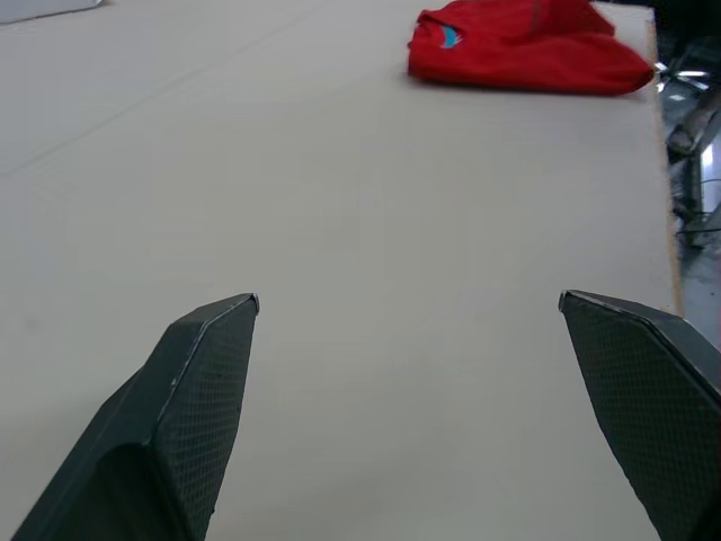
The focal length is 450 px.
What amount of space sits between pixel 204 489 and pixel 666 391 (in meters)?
0.072

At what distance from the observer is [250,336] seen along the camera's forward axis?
0.097m

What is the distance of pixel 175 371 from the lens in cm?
6.3

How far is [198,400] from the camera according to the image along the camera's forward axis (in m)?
0.067

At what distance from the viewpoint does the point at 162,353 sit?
0.067 meters

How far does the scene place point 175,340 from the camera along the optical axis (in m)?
0.070

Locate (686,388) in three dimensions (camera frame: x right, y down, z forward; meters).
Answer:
(0.047, 0.017, 0.063)

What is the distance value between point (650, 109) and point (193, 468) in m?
0.449

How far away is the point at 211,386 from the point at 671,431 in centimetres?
7.1

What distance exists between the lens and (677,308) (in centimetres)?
21.4

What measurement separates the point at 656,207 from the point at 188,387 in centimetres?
30.9

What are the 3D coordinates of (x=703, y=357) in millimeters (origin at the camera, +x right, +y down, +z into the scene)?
(51, 13, 65)

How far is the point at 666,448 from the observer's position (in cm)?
6.6

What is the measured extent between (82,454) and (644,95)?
1.594ft

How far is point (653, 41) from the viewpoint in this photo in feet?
1.627

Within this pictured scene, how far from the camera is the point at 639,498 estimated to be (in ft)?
0.240

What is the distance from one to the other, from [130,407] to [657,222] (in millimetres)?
303

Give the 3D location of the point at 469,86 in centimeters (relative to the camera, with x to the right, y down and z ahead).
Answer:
(9.7, -16.4, 39.5)
